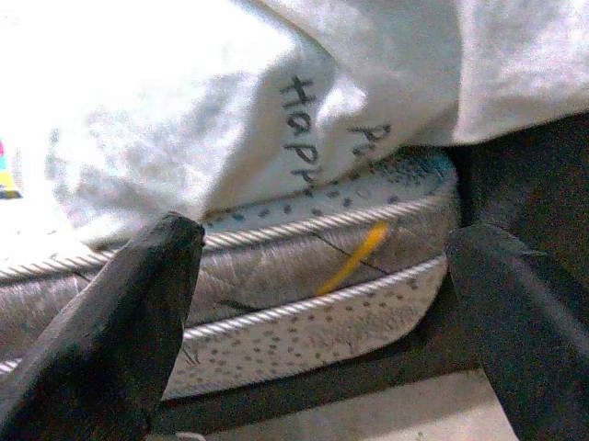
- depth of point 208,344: 12 in
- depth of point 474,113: 8 in
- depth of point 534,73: 7 in
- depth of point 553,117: 7 in
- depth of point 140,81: 7 in
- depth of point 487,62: 7 in
